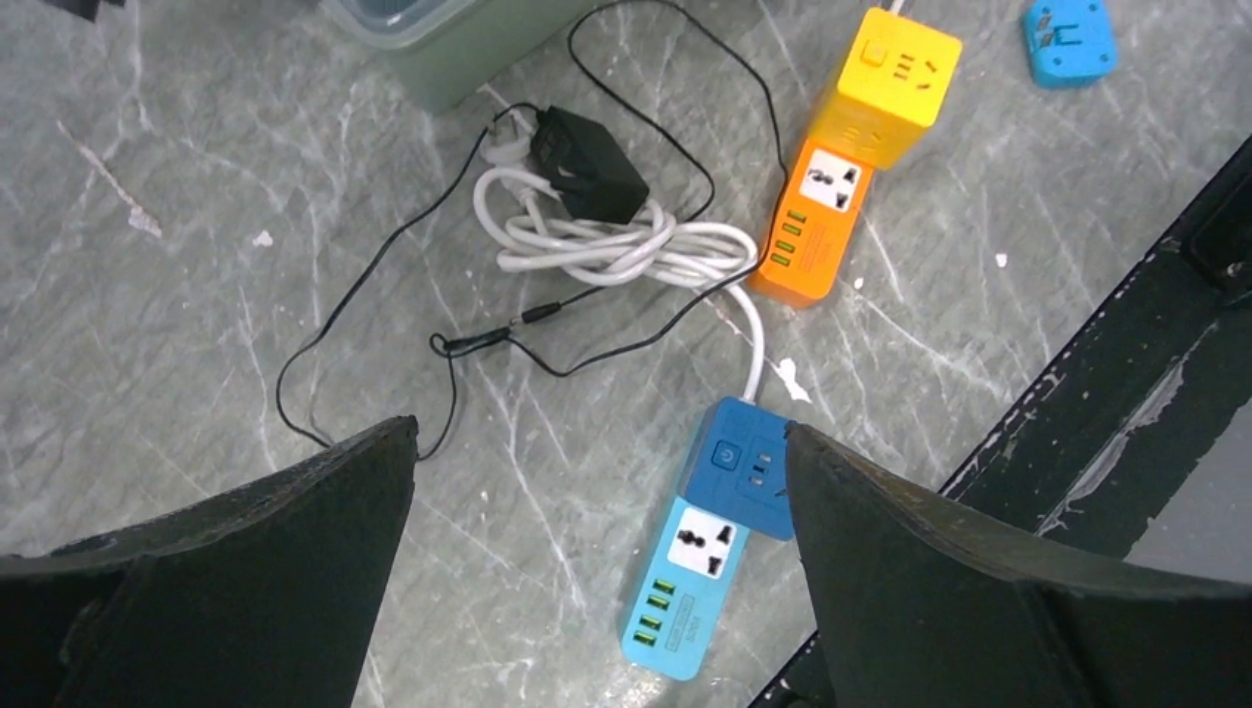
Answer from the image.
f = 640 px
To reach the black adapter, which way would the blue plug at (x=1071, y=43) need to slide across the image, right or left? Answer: left
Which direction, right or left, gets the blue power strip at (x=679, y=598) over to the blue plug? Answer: right
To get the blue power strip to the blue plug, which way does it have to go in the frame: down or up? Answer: up
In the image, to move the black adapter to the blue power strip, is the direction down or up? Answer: down
